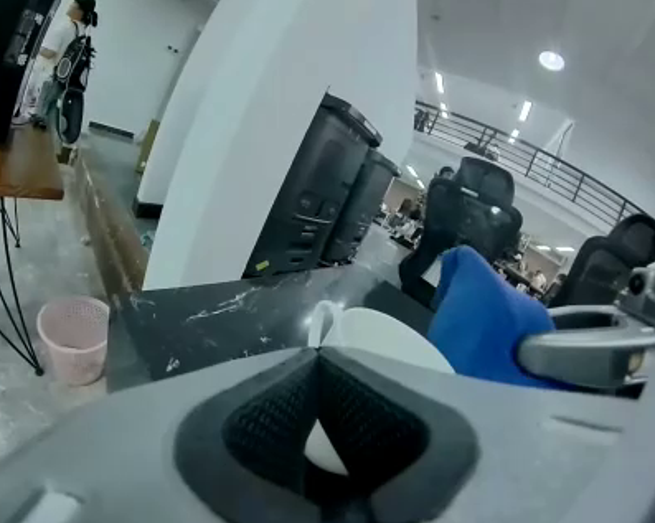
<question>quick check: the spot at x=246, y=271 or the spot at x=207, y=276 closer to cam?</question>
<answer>spot at x=207, y=276</answer>
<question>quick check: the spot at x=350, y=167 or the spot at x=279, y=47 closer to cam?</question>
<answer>spot at x=279, y=47</answer>
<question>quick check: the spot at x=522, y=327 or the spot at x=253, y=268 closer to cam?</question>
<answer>spot at x=522, y=327</answer>
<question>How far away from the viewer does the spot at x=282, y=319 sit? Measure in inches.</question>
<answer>10.0</answer>
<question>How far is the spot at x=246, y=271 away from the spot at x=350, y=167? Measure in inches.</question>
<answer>29.8</answer>
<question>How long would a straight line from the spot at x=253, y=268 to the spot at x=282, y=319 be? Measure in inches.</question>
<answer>36.4</answer>
